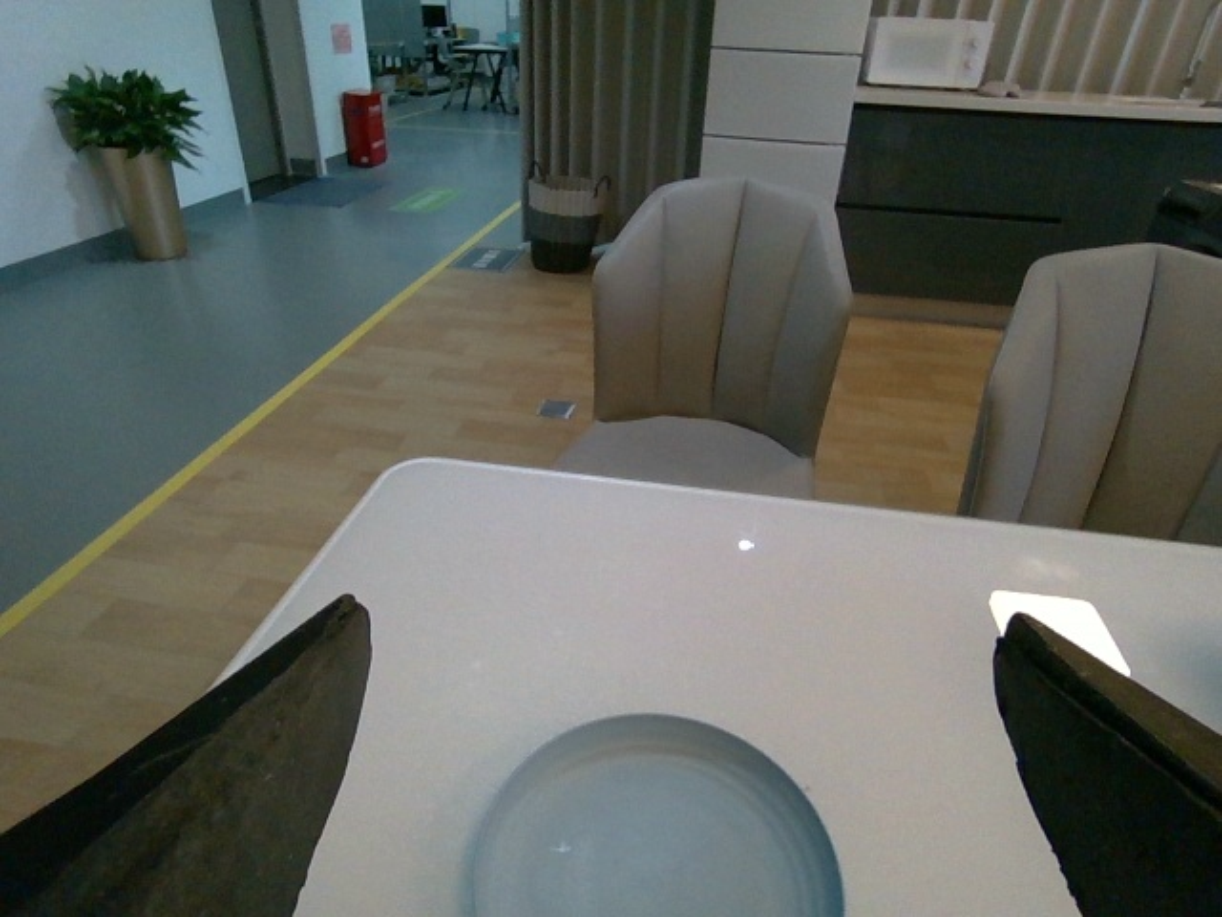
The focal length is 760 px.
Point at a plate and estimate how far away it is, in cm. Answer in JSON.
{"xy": [653, 822], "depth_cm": 45.4}
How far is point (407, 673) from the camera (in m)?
0.564
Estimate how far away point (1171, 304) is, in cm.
96.4
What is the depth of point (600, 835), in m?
0.447
